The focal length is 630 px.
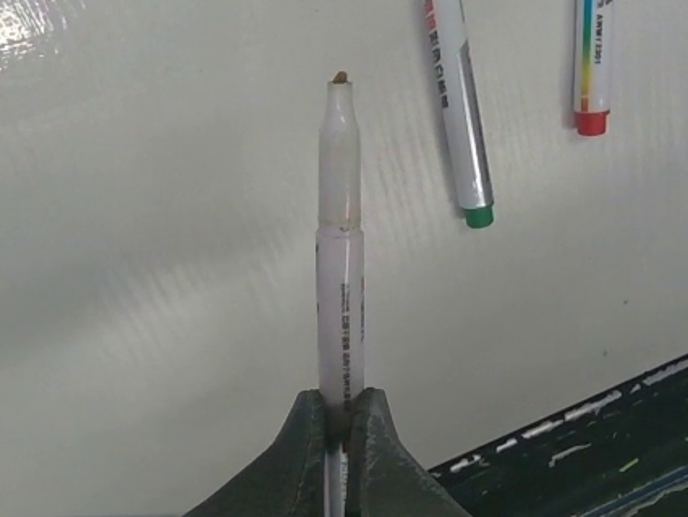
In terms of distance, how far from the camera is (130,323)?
190 millimetres

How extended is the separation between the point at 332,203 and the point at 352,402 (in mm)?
42

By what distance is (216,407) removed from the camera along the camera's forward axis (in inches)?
8.19

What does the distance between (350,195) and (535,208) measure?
0.342 feet

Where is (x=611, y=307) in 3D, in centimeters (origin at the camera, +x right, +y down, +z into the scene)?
(10.2, 1.9, 23.4)

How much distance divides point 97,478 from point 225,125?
0.123 metres

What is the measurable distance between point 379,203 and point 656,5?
0.345 feet

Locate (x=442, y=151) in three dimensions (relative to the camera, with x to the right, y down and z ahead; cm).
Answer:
(3.0, -3.2, 19.4)

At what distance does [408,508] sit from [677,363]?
8.62 inches

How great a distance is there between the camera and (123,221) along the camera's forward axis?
0.178 m

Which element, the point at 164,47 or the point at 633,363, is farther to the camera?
the point at 633,363

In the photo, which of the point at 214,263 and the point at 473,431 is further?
the point at 473,431

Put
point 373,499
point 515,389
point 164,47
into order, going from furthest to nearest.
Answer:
1. point 515,389
2. point 164,47
3. point 373,499

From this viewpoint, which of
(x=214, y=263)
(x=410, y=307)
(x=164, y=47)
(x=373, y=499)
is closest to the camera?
(x=373, y=499)

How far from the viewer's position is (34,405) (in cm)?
19.2

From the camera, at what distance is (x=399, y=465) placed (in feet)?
0.314

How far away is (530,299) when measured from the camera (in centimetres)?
22.3

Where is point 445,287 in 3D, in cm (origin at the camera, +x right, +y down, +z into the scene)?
(3.5, 1.0, 21.2)

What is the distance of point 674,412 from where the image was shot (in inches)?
10.35

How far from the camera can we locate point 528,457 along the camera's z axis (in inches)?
9.91

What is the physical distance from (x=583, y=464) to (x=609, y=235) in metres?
0.105

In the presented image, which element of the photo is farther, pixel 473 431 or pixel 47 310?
pixel 473 431

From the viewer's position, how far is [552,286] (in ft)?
0.732
